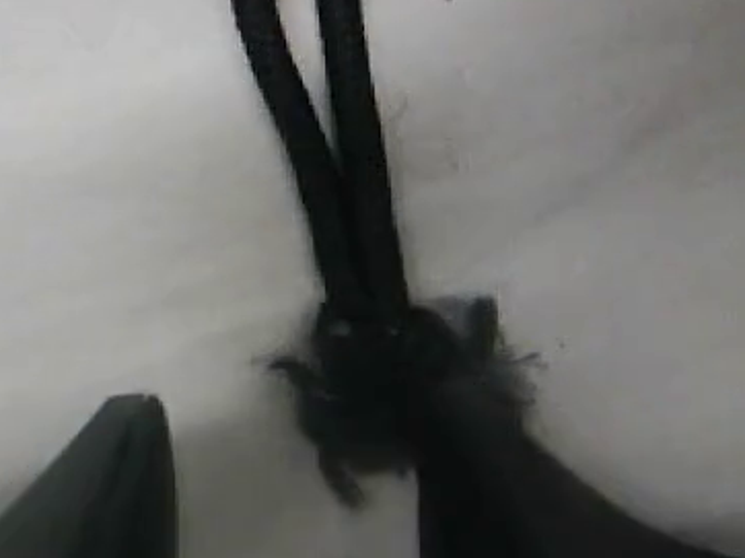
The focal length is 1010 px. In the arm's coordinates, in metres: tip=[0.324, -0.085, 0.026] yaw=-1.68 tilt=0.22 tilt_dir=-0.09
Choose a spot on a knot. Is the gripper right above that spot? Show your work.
Knot: at (373, 379)
Spot straight below the gripper: (299, 391)
Error right in the image ≈ 0.013 m
Error up in the image ≈ 0.002 m
Image right, in the arm's axes = (cos(yaw), sin(yaw)) = (cos(-1.68), sin(-1.68)) = (-0.109, -0.994)
Image up, in the arm's axes = (-sin(yaw), cos(yaw)) = (0.994, -0.109)
Move = error right × image right + error up × image up = 0.013 × (-0.109, -0.994) + 0.002 × (0.994, -0.109) = (0.001, -0.013) m
New position = tip + move = (0.324, -0.085) + (0.001, -0.013) = (0.325, -0.098) m
Length of the move = √(0.001² + (-0.013)²) = 0.013 m
Lined up (within 0.02 m)? 0.013 < 0.02, so yes
